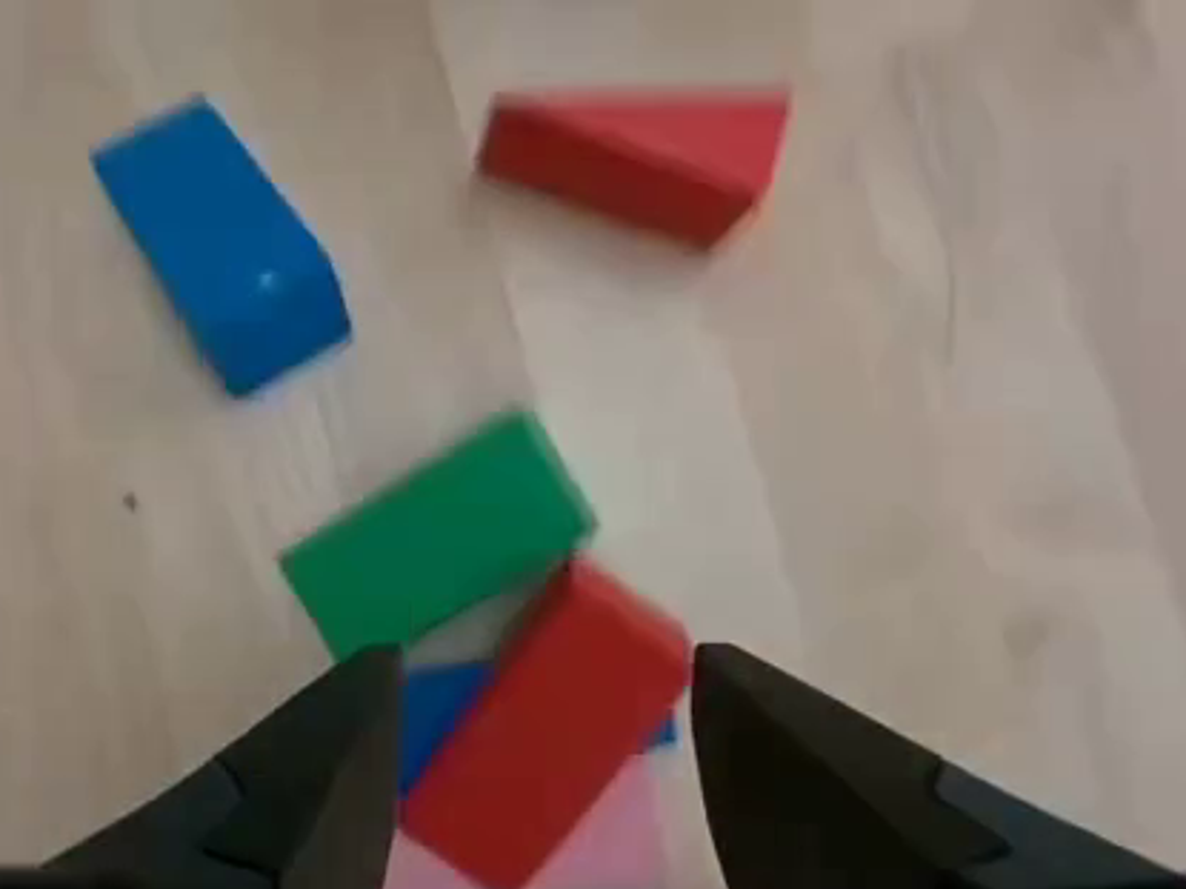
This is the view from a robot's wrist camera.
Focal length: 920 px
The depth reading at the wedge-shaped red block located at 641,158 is 19 cm.
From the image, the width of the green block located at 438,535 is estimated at 3 cm.
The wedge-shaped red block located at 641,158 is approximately 3 cm in width.
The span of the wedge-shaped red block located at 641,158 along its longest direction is 7 cm.
